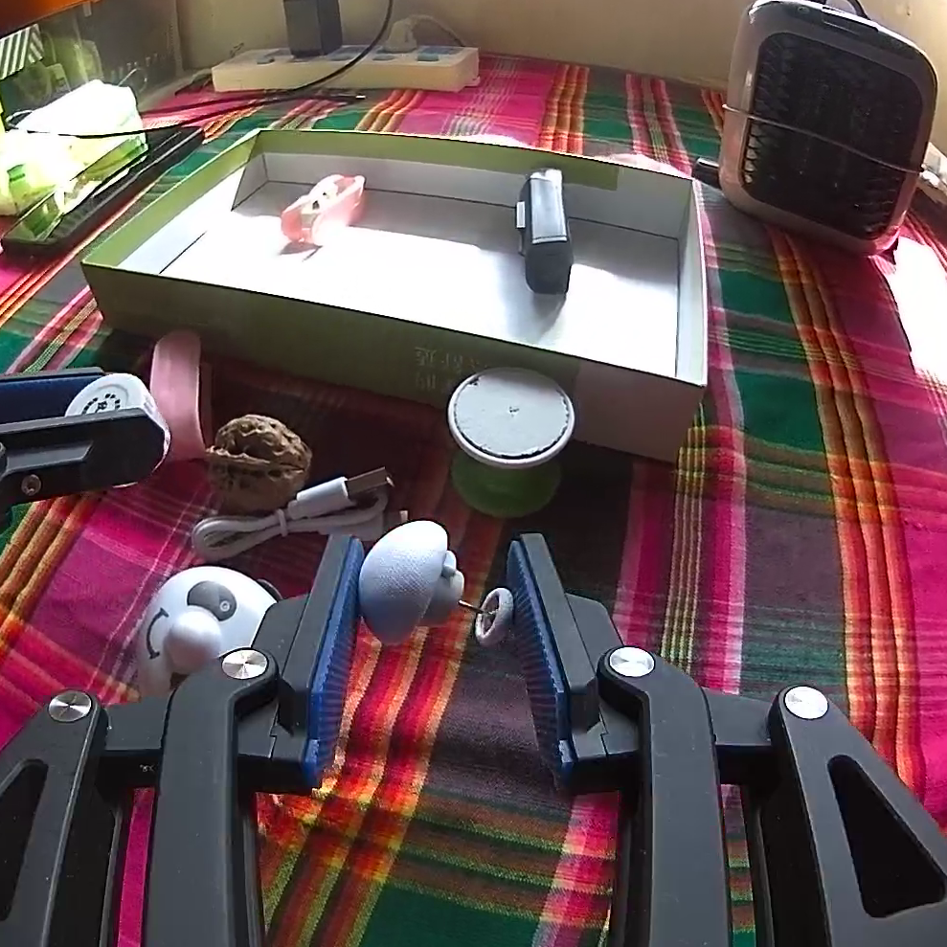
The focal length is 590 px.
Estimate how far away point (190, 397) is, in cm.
18.1
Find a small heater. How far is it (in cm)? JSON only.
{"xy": [829, 100], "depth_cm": 21.9}
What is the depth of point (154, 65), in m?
0.547
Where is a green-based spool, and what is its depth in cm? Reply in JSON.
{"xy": [510, 419], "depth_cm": 15.7}
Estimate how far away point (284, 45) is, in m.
0.577
